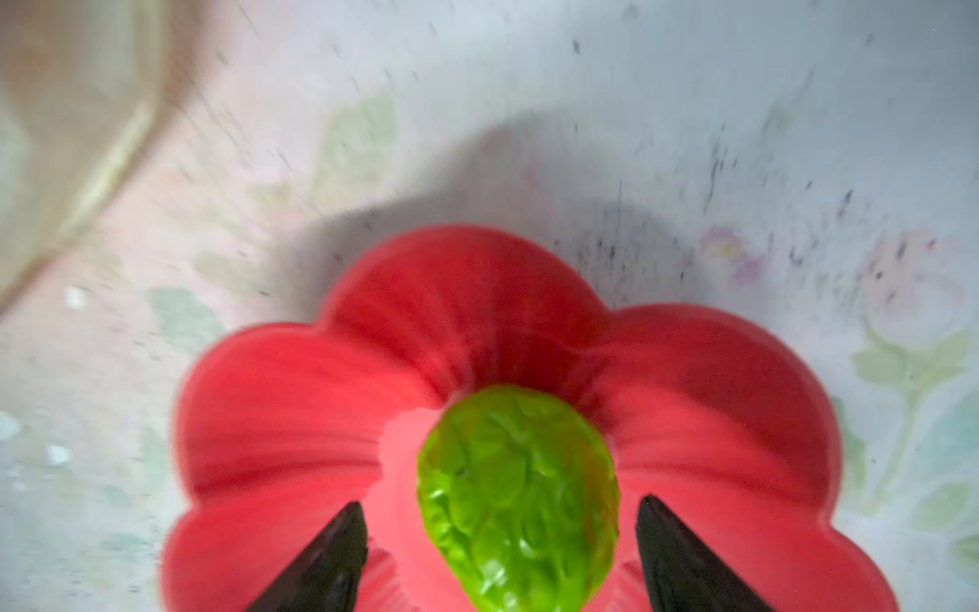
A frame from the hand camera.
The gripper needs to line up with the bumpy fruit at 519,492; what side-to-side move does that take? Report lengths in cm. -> right by 0.7 cm
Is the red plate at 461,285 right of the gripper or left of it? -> left
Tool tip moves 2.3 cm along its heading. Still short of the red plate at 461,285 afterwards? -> yes
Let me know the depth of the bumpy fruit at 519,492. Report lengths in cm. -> 9.7 cm
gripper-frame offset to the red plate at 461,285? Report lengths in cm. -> left by 1.1 cm, up by 4.5 cm, forward by 4.3 cm
